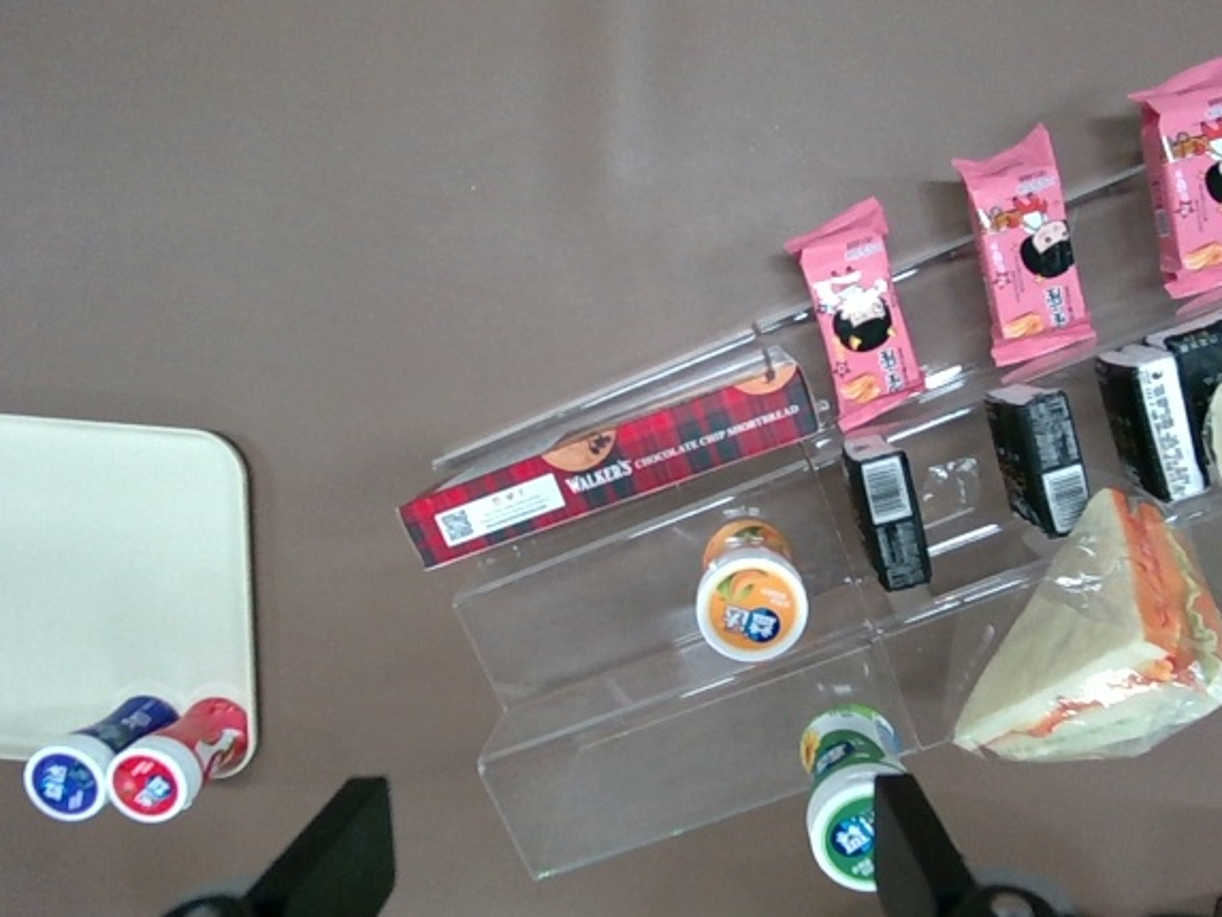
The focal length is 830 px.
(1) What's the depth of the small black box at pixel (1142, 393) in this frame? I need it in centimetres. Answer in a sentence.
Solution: I'd say 40.2 centimeters.
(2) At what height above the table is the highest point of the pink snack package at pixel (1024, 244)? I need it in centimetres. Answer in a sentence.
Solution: Its top is 6.7 centimeters up.
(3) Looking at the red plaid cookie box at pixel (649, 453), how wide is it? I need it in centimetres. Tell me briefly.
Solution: Maybe 4.3 centimeters.
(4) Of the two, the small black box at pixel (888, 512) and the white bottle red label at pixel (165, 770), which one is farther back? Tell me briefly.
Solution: The white bottle red label, I'd say.
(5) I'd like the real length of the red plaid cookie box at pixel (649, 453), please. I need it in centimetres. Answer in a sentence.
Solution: It's about 23.6 centimeters long.
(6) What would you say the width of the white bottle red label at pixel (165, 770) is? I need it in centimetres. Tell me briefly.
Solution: Probably around 4.5 centimeters.
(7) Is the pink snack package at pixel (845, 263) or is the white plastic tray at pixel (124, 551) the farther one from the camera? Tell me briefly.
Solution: Probably the white plastic tray.
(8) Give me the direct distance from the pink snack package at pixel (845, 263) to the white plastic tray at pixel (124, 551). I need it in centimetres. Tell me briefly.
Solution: Estimated: 54.4 centimeters.
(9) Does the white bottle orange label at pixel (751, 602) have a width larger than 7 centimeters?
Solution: no
